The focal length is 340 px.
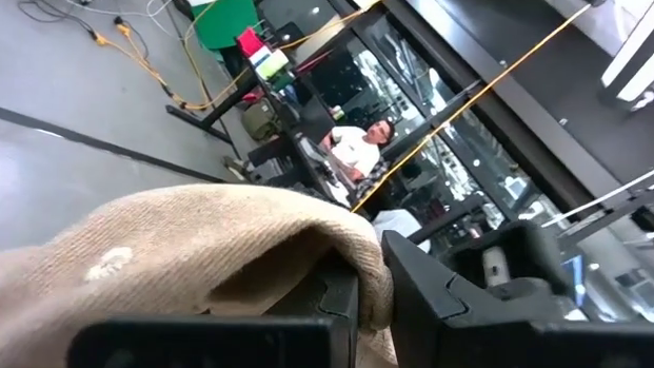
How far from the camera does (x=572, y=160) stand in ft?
9.626

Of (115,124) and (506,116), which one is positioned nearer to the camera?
(115,124)

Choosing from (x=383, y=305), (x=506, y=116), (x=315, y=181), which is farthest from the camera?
(x=506, y=116)

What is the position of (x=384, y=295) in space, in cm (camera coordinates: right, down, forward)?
(1.4, 2.7, 8.1)

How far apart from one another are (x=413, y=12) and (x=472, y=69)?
3.419ft

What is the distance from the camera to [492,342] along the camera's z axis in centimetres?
3.8

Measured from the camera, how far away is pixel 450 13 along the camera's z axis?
3.685m

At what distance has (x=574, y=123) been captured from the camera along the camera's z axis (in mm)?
2967

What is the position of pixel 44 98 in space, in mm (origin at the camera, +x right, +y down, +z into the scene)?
(-1507, -455, 1805)

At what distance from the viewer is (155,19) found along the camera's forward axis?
394.8 cm

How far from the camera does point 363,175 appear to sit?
2.987m

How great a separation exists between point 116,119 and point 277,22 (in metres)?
3.173

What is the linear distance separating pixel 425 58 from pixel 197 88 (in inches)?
102.07

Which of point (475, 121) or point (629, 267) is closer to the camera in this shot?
point (629, 267)

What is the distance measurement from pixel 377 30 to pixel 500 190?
2.390 meters

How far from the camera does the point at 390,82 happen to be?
3962mm

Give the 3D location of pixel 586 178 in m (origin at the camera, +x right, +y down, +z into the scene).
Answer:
(2.203, -0.045, 2.866)

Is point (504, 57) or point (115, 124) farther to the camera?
point (504, 57)

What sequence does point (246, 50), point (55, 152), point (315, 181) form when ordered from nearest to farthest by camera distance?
1. point (55, 152)
2. point (315, 181)
3. point (246, 50)

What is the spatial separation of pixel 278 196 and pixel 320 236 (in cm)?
1.8

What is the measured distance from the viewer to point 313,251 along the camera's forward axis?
88mm

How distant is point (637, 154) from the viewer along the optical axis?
269.7 centimetres

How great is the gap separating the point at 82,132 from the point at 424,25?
353.1cm
